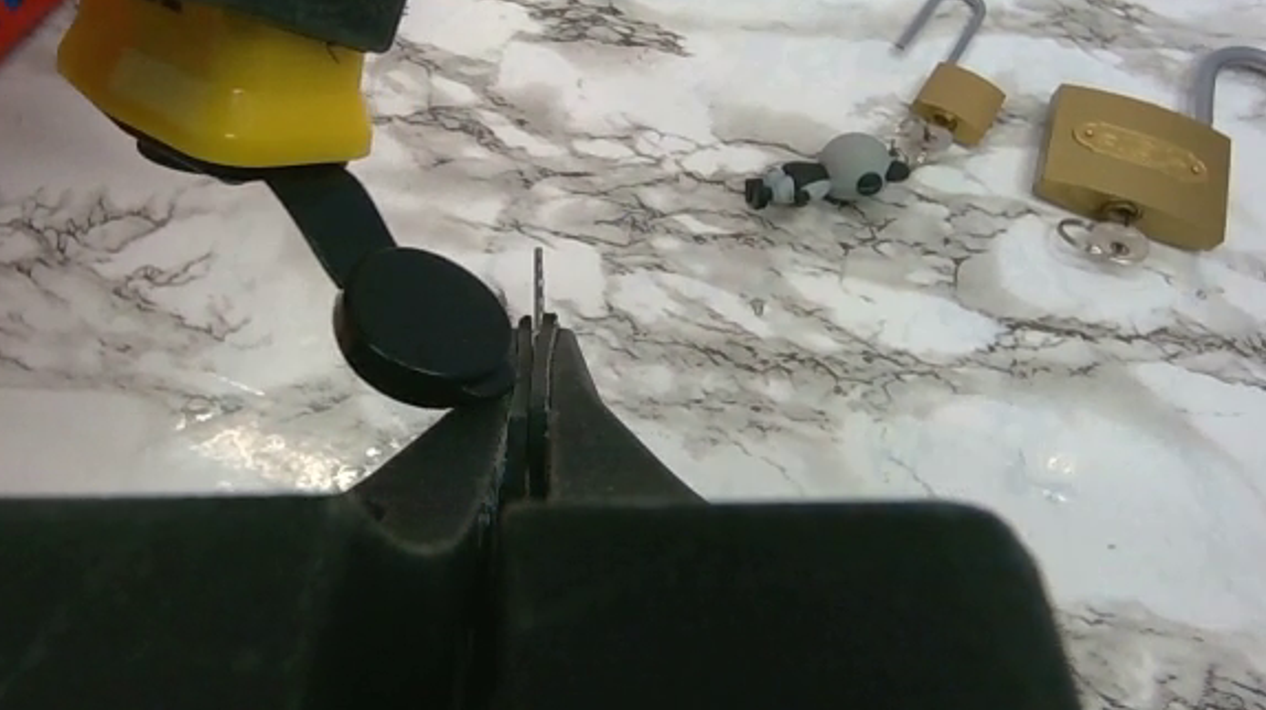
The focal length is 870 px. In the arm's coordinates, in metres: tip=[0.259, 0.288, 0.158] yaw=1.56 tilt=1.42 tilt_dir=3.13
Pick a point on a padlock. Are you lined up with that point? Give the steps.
Padlock: at (1125, 159)
Going straight down, the gripper lands at: (559, 543)
Gap right in the image: about 0.214 m
Gap up in the image: about 0.132 m
Image right, in the arm's axes = (cos(yaw), sin(yaw)) = (cos(1.56), sin(1.56)) = (0.011, 1.000)
Image up, in the arm's axes = (-sin(yaw), cos(yaw)) = (-1.000, 0.011)
Move = gap right * image right + gap up * image up = 0.214 * (0.011, 1.000) + 0.132 * (-1.000, 0.011) = (-0.130, 0.215) m
Goal = tip + move = (0.259, 0.288) + (-0.130, 0.215) = (0.129, 0.503) m
Distance to move = sqrt((-0.130)^2 + 0.215^2) = 0.251 m
Lined up (within 0.02 m)? 0.251 >= 0.02, so no
